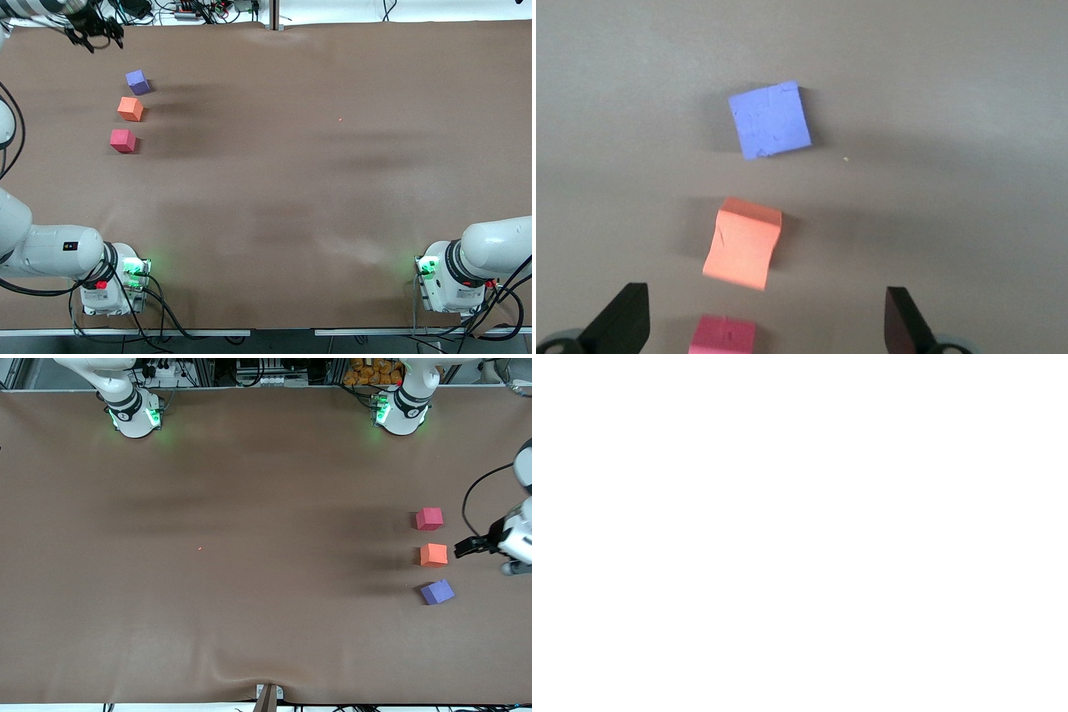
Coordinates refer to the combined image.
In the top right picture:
My camera shows the purple-blue cube at (769, 119); should I move up or down in this frame to point straight at it? -> up
From the tips of the fingers, how far is it to the orange block at (743, 243) (cm)? Round it. Leave out the unit. -> 21
how far is the purple-blue cube at (769, 119) in front of gripper along the direction its pointing
Give it in cm. Round it. Leave out the unit. -> 20
